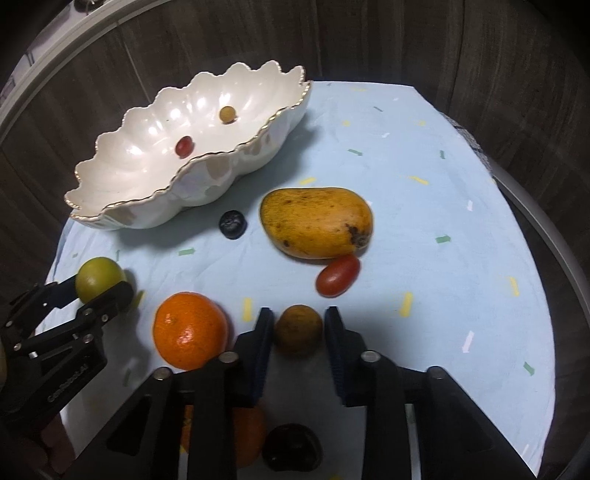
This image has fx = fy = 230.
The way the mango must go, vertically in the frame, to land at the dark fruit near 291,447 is down.
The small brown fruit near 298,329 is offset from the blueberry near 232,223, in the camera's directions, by 4.7 centimetres to the right, 5.8 centimetres down and 5.2 centimetres back.
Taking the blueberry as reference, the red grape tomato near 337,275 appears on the right side in the photo.
